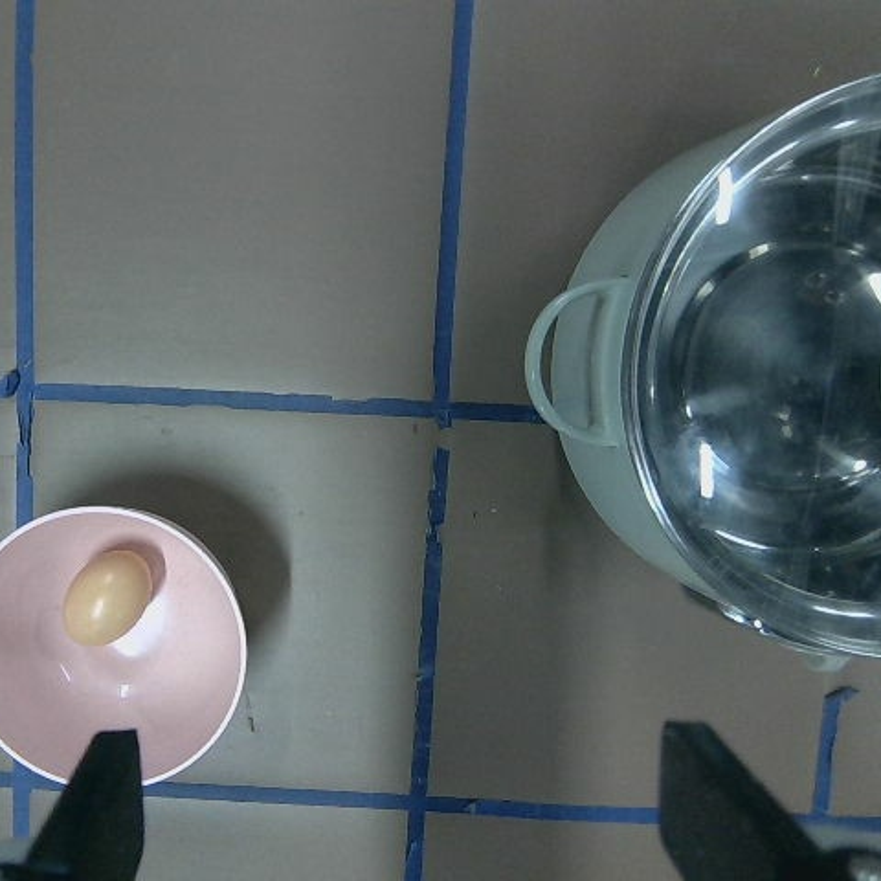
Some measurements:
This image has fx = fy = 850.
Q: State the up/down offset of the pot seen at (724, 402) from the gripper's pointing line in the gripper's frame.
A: Up 0.046 meters.
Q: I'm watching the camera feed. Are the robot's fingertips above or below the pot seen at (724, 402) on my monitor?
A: Below.
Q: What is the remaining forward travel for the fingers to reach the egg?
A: 0.295 meters.
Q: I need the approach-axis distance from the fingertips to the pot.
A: 0.289 meters.
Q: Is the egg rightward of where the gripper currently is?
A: No.
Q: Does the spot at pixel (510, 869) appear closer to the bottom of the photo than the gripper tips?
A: Yes.
